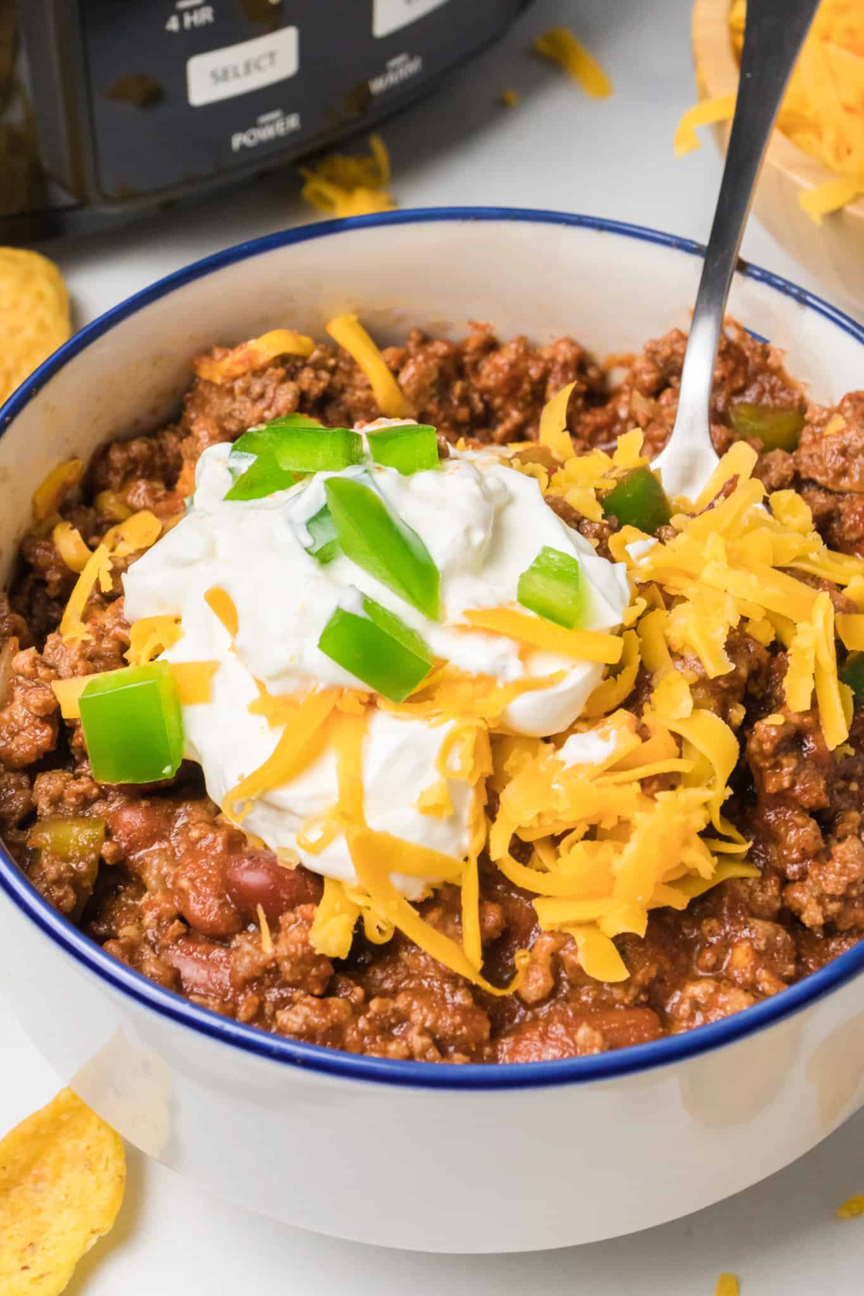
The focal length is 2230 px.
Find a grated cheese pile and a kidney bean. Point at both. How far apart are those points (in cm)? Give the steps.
Grated cheese pile: at (350, 181), depth ≈ 49.8 cm
Kidney bean: at (268, 884), depth ≈ 32.3 cm
Offset in the image plane ≈ 13.9 cm
Depth offset = 49.8 - 32.3 = 17.5 cm
Straight-line distance = sqrt(offset in the image plane^2 + depth offset^2) = sqrt(13.9^2 + 17.5^2) = 22.3 cm
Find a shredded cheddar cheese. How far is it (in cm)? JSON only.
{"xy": [548, 634], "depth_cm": 32.1}
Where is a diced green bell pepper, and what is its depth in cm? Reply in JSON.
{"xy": [382, 543], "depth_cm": 32.2}
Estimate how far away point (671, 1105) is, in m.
0.291
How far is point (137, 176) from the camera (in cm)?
45.2
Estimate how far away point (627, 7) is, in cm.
55.7
